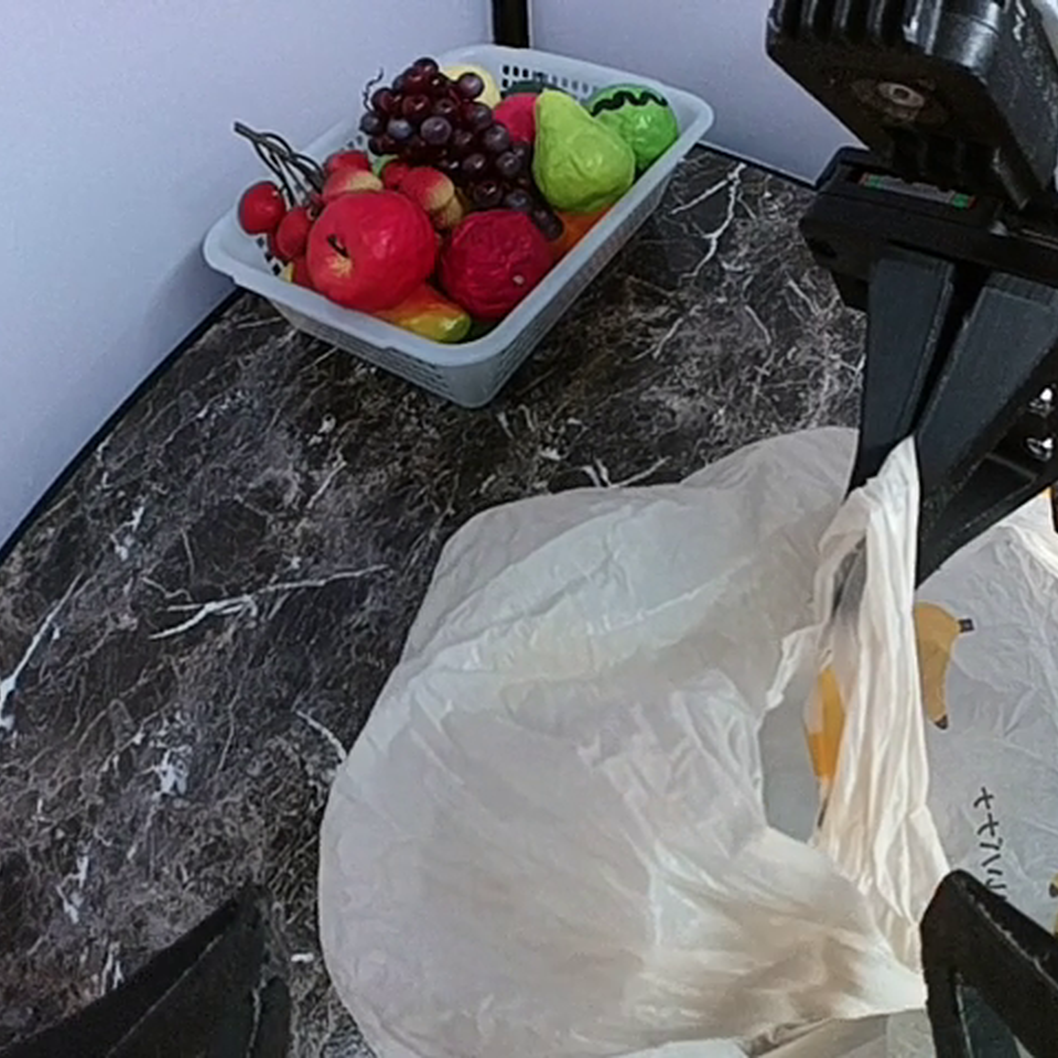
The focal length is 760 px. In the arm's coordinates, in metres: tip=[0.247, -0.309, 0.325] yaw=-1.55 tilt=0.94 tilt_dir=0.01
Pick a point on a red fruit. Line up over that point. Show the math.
Red fruit: at (373, 247)
Where the gripper would land: (595, 926)
Error right in the image ≈ -0.121 m
Error up in the image ≈ 0.331 m
Image right, in the arm's axes = (cos(yaw), sin(yaw)) = (cos(-1.55), sin(-1.55)) = (0.021, -1.000)
Image up, in the arm's axes = (-sin(yaw), cos(yaw)) = (1.000, 0.021)
Move = error right · image right + error up · image up = -0.121 · (0.021, -1.000) + 0.331 · (1.000, 0.021) = (0.328, 0.128) m
Target = tip + move = (0.247, -0.309) + (0.328, 0.128) = (0.575, -0.181) m
Length of the move = √(0.328² + 0.128²) = 0.352 m
Lined up before the move (within 0.02 m)? 0.352 ≥ 0.02, so no
